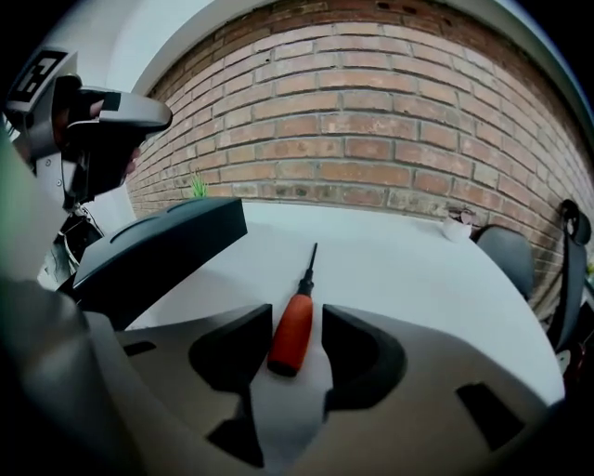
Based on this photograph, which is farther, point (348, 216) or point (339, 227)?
point (348, 216)

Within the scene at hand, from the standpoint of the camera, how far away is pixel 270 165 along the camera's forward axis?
371 mm

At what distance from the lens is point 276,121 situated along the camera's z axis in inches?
12.10

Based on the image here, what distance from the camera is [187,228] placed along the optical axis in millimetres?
139

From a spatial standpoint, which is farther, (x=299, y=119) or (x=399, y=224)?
(x=299, y=119)

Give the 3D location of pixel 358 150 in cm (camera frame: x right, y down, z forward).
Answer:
(14.5, -20.1, 28.4)

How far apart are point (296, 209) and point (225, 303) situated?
0.28 metres

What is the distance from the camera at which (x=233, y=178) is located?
0.43 m

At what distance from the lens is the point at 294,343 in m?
0.08

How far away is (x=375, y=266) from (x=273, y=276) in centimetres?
12.8

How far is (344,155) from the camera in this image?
301 mm

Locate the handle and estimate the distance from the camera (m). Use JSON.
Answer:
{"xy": [293, 327], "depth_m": 0.090}

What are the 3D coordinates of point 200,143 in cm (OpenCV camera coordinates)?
(-36.2, -34.3, 40.5)

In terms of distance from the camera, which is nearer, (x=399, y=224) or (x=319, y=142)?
(x=399, y=224)

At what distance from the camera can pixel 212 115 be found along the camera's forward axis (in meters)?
0.34

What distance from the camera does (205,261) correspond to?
17.2 centimetres

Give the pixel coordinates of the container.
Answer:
[159,244]

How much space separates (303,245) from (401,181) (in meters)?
0.29

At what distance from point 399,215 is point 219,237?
403mm
